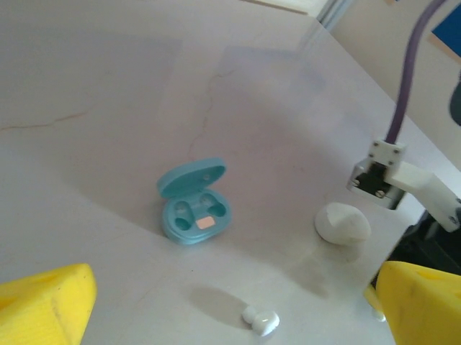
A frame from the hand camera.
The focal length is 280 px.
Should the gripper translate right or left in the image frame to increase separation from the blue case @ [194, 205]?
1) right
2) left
1) right
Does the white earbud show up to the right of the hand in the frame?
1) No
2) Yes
2) Yes
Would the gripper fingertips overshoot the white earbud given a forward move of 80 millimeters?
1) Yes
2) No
1) Yes
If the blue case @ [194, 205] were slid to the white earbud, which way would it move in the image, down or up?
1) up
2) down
2) down
